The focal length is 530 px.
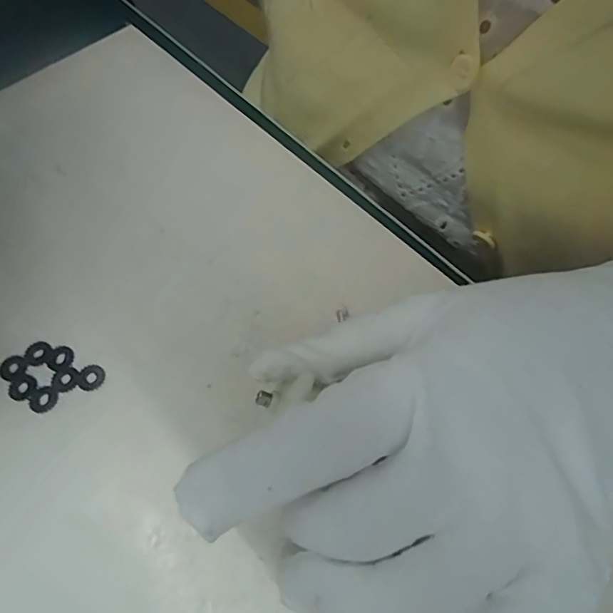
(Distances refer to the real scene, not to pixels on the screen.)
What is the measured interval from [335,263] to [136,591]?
0.144 metres

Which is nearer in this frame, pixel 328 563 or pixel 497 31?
pixel 328 563

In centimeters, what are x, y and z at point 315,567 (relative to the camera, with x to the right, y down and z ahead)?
(0.3, 7.5, 15.2)

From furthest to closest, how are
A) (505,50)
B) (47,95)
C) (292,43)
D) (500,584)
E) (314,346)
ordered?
(47,95) > (292,43) > (505,50) > (314,346) > (500,584)

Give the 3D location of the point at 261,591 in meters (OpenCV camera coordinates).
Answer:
(-0.015, 0.092, 0.170)

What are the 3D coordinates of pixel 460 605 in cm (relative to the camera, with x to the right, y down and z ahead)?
(4.0, 7.7, 13.7)

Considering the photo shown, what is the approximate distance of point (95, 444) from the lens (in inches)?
7.77

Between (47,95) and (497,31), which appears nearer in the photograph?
(497,31)

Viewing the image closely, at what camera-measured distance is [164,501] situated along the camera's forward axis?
0.186 m

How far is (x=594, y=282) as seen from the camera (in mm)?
170

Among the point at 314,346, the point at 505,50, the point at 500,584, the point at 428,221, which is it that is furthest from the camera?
the point at 428,221

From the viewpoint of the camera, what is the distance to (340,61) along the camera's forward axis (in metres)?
0.234

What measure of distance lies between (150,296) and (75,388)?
1.90 inches

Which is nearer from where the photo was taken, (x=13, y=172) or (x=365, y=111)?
(x=365, y=111)

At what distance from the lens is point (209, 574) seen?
0.174 m

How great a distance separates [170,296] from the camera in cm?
22.8

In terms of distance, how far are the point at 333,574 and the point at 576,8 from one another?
0.197 meters

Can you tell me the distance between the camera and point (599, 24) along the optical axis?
176mm

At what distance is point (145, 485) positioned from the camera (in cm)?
18.9

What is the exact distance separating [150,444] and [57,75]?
23.8 cm

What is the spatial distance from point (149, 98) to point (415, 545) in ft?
0.864

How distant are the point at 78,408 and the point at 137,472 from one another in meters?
0.037

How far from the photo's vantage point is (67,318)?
226 mm
